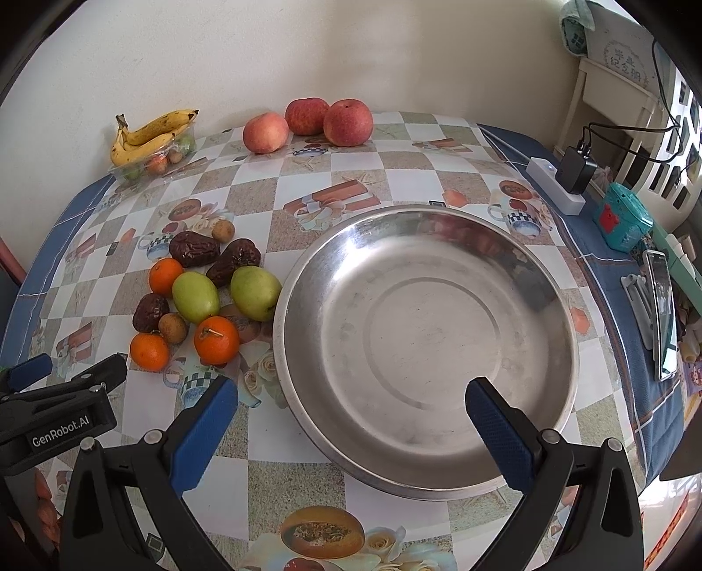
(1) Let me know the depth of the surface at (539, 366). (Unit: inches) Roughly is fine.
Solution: Approximately 7 inches.
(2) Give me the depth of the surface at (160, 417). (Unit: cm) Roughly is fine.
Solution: Approximately 16 centimeters.
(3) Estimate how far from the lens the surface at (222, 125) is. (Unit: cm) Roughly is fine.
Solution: Approximately 43 centimeters.
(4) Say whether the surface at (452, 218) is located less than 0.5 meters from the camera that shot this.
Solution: Yes.
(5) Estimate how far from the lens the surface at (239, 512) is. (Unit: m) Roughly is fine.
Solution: Approximately 0.13 meters.
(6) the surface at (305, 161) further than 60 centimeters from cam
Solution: No.
